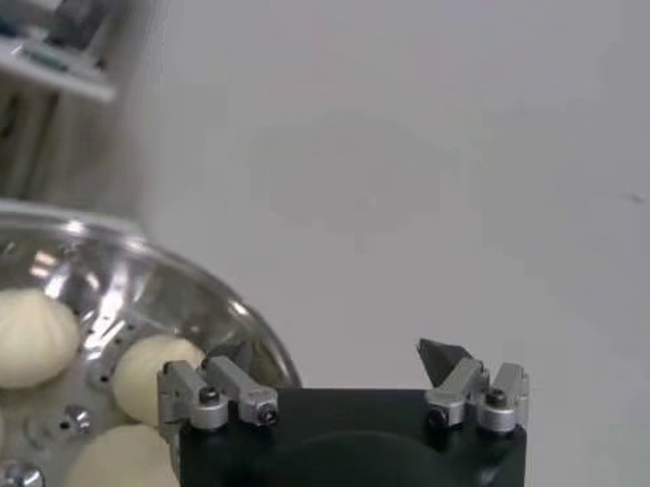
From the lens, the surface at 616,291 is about 34.9 centimeters away.
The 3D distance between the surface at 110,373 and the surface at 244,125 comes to 48.6 centimeters.
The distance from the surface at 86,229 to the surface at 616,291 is 44.1 centimeters.
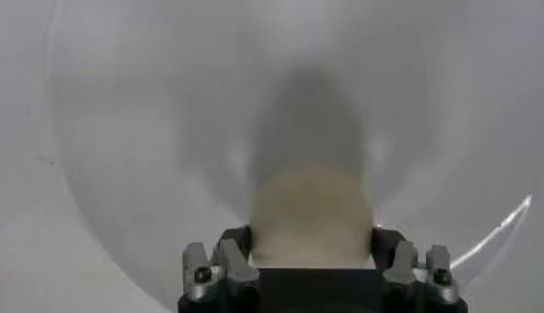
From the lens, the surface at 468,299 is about 25.7 centimeters away.
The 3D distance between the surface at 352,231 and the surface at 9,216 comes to 22.5 centimeters.
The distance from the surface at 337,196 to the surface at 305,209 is 2.1 centimeters.
